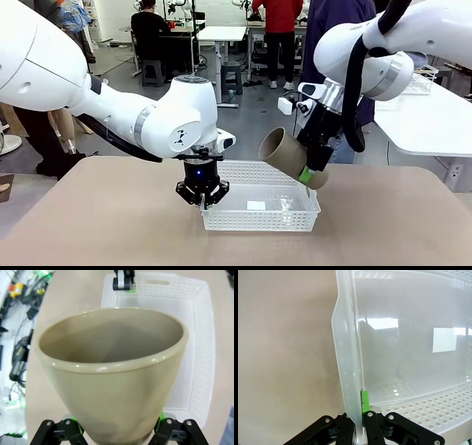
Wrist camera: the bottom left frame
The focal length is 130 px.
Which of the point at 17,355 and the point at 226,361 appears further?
the point at 17,355

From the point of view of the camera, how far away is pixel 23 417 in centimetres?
46.5

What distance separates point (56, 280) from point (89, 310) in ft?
0.620

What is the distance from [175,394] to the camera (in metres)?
0.270

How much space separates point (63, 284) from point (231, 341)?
0.506 metres

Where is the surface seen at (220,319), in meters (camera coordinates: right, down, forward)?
(0.264, -0.107, 0.258)

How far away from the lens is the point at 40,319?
13.54 inches

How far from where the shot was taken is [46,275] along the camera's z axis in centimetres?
49.3

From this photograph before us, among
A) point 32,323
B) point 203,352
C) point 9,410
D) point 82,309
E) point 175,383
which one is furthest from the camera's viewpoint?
point 32,323

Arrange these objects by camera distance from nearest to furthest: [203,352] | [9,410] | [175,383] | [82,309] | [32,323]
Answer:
[203,352], [175,383], [82,309], [9,410], [32,323]

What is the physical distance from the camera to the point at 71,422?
0.326 feet

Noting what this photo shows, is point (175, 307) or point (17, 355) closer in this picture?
point (175, 307)

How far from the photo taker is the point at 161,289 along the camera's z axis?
253mm

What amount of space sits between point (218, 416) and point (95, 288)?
47.0 cm

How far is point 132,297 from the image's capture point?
0.984 feet

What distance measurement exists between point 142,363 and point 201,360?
257 mm

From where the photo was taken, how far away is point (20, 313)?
1.785 ft

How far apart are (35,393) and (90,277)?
378 mm

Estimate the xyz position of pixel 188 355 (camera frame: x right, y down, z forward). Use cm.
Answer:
(15.7, -1.4, 27.0)

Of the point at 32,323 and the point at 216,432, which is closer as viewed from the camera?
the point at 216,432

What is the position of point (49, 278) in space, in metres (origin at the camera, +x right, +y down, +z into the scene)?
(-0.340, -0.408, 0.496)

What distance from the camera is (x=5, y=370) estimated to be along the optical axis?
21.28 inches

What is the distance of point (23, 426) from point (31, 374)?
34.9cm
